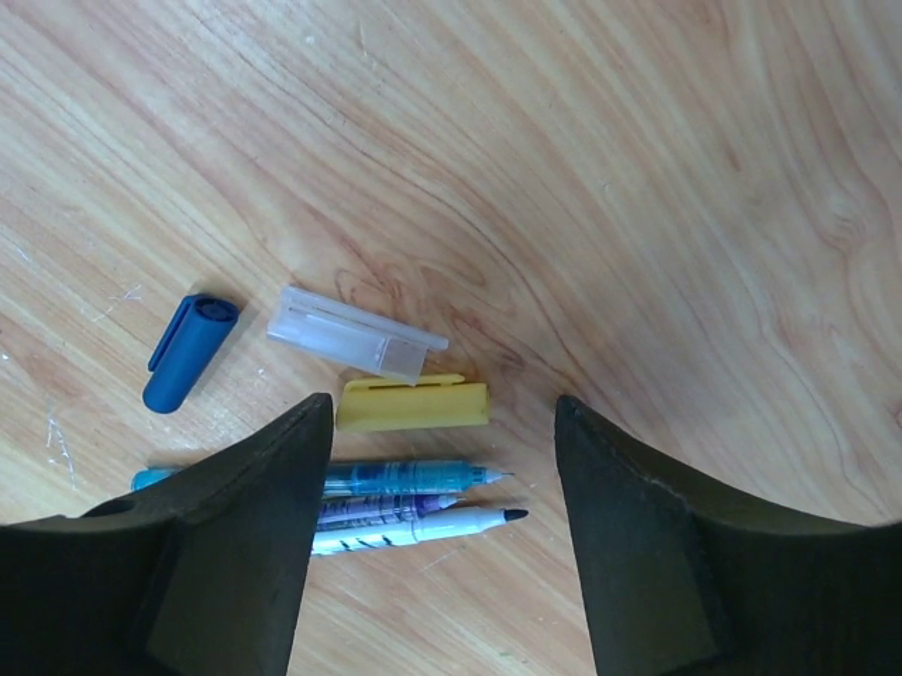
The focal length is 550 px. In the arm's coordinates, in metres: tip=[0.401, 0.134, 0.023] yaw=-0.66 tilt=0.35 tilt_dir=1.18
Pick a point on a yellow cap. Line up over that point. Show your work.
Yellow cap: at (377, 404)
Going straight down, the gripper lands at: (423, 406)
Gap right in the image ≈ -0.012 m
Gap up in the image ≈ 0.001 m
Image right, in the arm's axes = (cos(yaw), sin(yaw)) = (cos(-0.66), sin(-0.66)) = (0.790, -0.613)
Image up, in the arm's axes = (-sin(yaw), cos(yaw)) = (0.613, 0.790)
Move = gap right × image right + gap up × image up = -0.012 × (0.790, -0.613) + 0.001 × (0.613, 0.790) = (-0.009, 0.008) m
Goal = tip + move = (0.401, 0.134) + (-0.009, 0.008) = (0.392, 0.142) m
Distance to move = √((-0.009)² + 0.008²) = 0.012 m
Lined up before moving (within 0.02 m)? 0.012 < 0.02, so yes
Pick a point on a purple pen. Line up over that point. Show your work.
Purple pen: at (346, 513)
Going straight down, the gripper lands at: (423, 406)
Gap right in the image ≈ -0.026 m
Gap up in the image ≈ -0.045 m
Image right, in the arm's axes = (cos(yaw), sin(yaw)) = (cos(-0.66), sin(-0.66)) = (0.790, -0.613)
Image up, in the arm's axes = (-sin(yaw), cos(yaw)) = (0.613, 0.790)
Move = gap right × image right + gap up × image up = -0.026 × (0.790, -0.613) + (-0.045) × (0.613, 0.790) = (-0.048, -0.020) m
Goal = tip + move = (0.401, 0.134) + (-0.048, -0.020) = (0.353, 0.114) m
Distance to move = √((-0.048)² + (-0.020)²) = 0.052 m
Lined up before moving (within 0.02 m)? 0.052 ≥ 0.02, so no
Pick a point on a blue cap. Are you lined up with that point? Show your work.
Blue cap: at (205, 317)
Going straight down, the gripper lands at: (423, 406)
Gap right in the image ≈ -0.054 m
Gap up in the image ≈ 0.026 m
Image right, in the arm's axes = (cos(yaw), sin(yaw)) = (cos(-0.66), sin(-0.66)) = (0.790, -0.613)
Image up, in the arm's axes = (-sin(yaw), cos(yaw)) = (0.613, 0.790)
Move = gap right × image right + gap up × image up = -0.054 × (0.790, -0.613) + 0.026 × (0.613, 0.790) = (-0.027, 0.054) m
Goal = tip + move = (0.401, 0.134) + (-0.027, 0.054) = (0.374, 0.188) m
Distance to move = √((-0.027)² + 0.054²) = 0.060 m
Lined up (within 0.02 m)? 0.060 ≥ 0.02, so no
